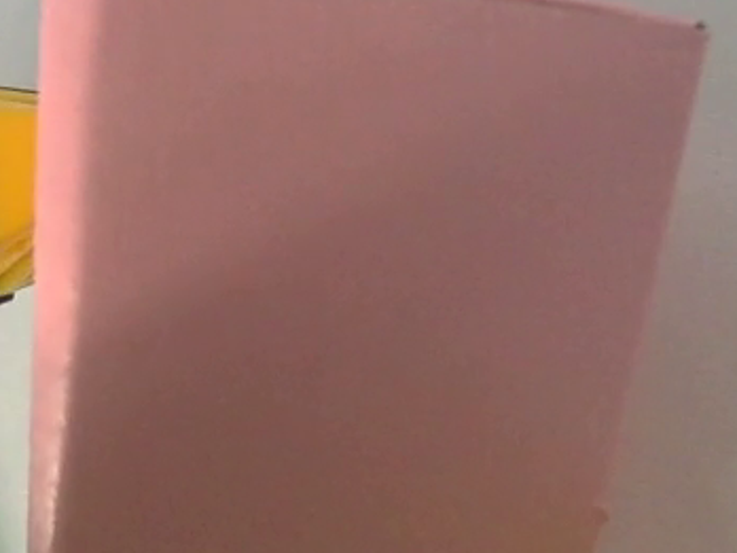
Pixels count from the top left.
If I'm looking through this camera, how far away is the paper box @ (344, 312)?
It's roughly 55 mm from the lens.
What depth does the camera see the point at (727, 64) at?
Roughly 116 mm.
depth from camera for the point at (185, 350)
Depth: 53 mm.
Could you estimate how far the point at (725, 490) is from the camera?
It's about 118 mm away.
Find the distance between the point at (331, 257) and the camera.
About 54 mm from the camera.
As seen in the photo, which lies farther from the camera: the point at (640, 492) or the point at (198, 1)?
It's the point at (640, 492).
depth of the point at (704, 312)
The camera is 119 mm from the point at (704, 312).
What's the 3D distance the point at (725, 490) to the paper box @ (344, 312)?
Just about 84 mm.
